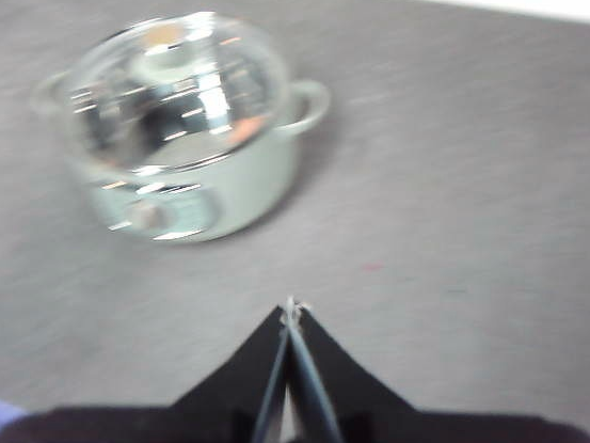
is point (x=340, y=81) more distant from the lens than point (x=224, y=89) Yes.
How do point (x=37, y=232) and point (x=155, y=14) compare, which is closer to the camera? Point (x=37, y=232).
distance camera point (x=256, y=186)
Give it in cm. About 49.7 cm.
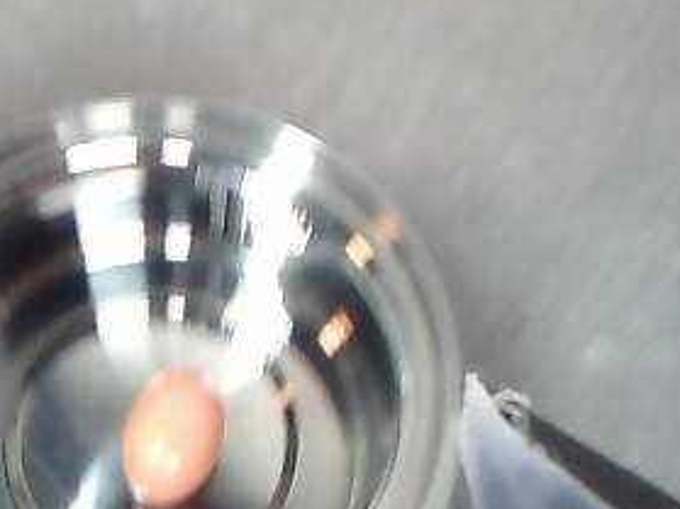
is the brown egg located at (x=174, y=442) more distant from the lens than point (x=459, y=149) No.
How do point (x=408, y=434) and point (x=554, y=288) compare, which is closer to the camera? Point (x=408, y=434).
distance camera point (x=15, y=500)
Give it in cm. About 48.6 cm.
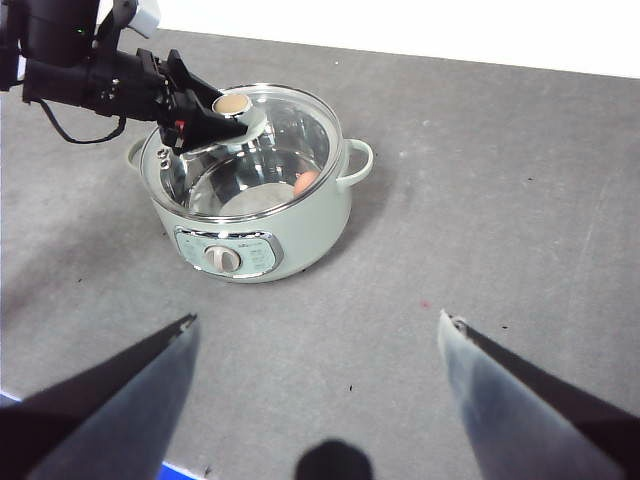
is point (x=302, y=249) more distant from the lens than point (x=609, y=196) No.
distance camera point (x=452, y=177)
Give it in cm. About 65.3 cm.
